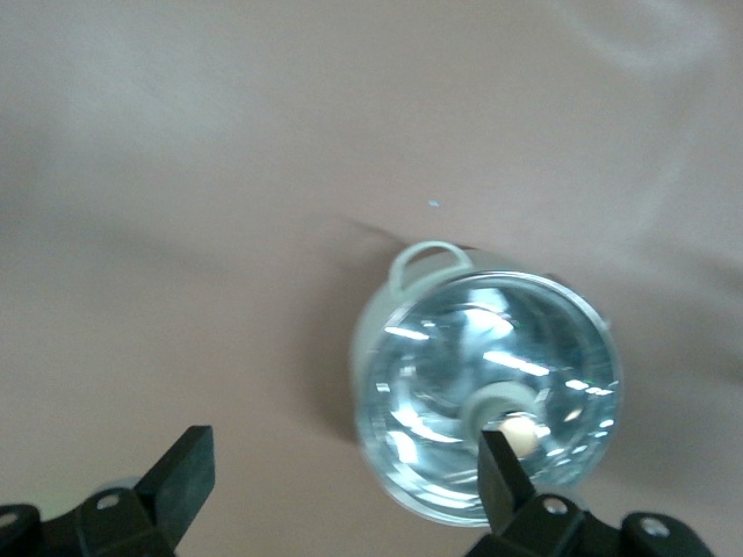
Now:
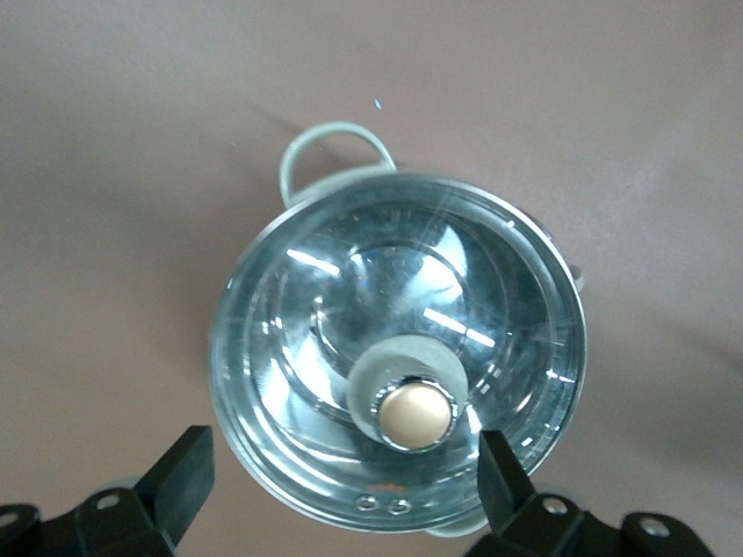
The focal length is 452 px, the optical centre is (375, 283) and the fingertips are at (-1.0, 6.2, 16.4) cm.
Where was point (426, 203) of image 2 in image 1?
[495, 287]
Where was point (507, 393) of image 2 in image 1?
[559, 409]
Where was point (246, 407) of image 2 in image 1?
[390, 455]
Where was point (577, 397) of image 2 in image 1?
[619, 410]
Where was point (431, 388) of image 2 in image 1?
[520, 416]
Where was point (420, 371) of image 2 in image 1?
[511, 406]
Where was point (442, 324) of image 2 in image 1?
[514, 368]
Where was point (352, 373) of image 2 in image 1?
[462, 413]
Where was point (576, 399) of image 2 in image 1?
[618, 411]
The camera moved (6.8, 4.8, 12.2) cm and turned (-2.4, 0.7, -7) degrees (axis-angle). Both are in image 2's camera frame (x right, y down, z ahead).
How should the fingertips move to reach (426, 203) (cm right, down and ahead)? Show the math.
Same point in image 1: (495, 287)
Lens distortion: small
With the camera's turn undone = (495, 287) rotated by (2.4, -0.7, 7) degrees = (489, 282)
Disparity in y = 282 - 203 = 79 px
Pixels from centre = 282 - 283 = -1 px
Depth = (focal length * move down - pixels from centre * move ahead) / disparity = (452 * 4.8 - (-1) * 12.2) / 79 = (2169.6 - (-12.2)) / 79 = 2181.8 / 79 = 27.6 cm
Right of the camera = (x - centre x) * depth / focal length = (426 - 375) * 27.6 / 452 = 3.1 cm
Down from the camera = (y - centre y) * depth / focal length = (203 - 283) * 27.6 / 452 = -4.9 cm
From the fingertips = (right, down, depth) - fingertips = (3.1, -4.9, 27.6) - (-1.0, 6.2, 16.4) = (4.1, -11.1, 11.2) cm
If I closed now, would that point be between the fingertips? no
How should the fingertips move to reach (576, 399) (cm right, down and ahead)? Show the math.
Same point in image 1: (618, 411)
Lens distortion: small, but there's too little parallax to triangulate reliably
Depth: about 29.5 cm
Right of the camera: about 13.3 cm
Down from the camera: about 7.7 cm
From the fingertips = (right, down, depth) - fingertips = (13.3, 7.7, 29.5) - (-1.0, 6.2, 16.4) = (14.3, 1.5, 13.1) cm
If I closed now, would that point be between the fingertips? no
